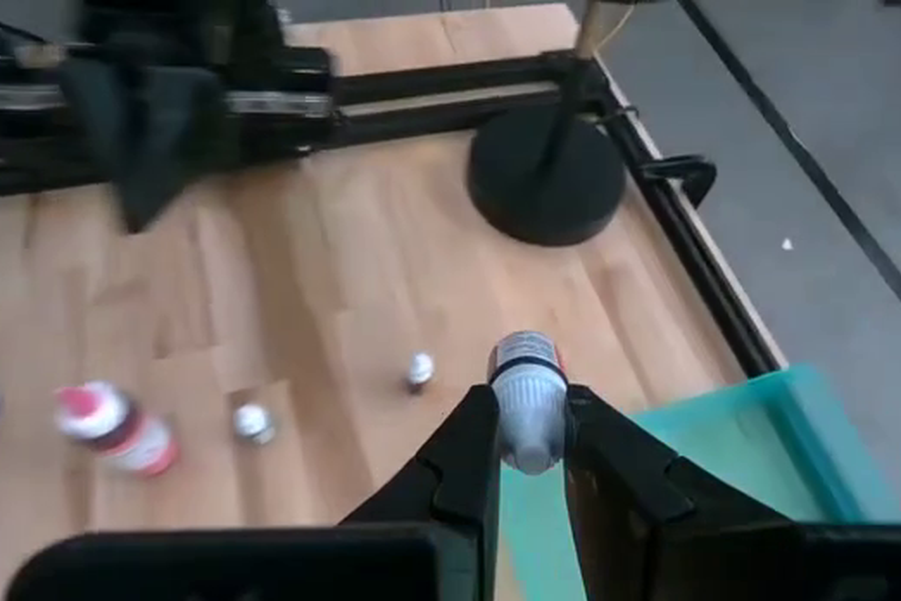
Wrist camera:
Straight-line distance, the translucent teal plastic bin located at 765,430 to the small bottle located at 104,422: 462 millimetres.
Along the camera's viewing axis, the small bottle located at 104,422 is 302 millimetres out.
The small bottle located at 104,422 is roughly 32 millimetres across.
